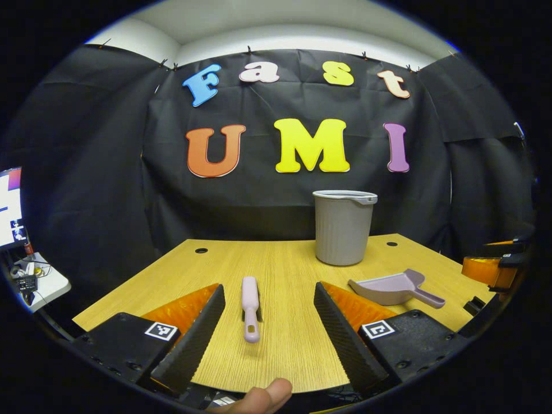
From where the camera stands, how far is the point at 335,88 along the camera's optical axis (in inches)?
31.24

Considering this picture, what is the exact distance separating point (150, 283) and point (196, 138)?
81.4 centimetres

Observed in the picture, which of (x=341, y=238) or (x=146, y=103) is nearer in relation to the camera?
(x=341, y=238)

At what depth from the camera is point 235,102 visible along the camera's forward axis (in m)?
0.842

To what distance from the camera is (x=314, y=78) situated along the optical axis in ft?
2.613

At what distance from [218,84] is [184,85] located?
0.805 ft

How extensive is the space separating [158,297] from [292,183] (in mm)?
746

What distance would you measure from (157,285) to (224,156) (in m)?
0.730

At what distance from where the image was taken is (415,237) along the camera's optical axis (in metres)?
0.822

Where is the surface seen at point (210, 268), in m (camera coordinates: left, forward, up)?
(0.213, 0.542, -0.226)

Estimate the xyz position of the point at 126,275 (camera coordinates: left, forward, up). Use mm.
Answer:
(837, 709, -429)

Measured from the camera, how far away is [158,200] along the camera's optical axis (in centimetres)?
91.5

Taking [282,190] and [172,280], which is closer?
[172,280]

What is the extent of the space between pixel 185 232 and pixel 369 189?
3.348ft

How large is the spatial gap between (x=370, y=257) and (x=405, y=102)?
3.429 feet

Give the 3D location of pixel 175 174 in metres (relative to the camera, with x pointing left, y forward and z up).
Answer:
(0.552, 0.893, 0.206)

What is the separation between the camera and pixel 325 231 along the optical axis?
1.827 ft

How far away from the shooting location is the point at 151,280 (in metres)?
0.413

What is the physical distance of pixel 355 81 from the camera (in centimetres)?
78.0

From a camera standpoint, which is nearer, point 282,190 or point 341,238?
point 341,238

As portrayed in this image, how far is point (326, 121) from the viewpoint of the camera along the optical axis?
820mm
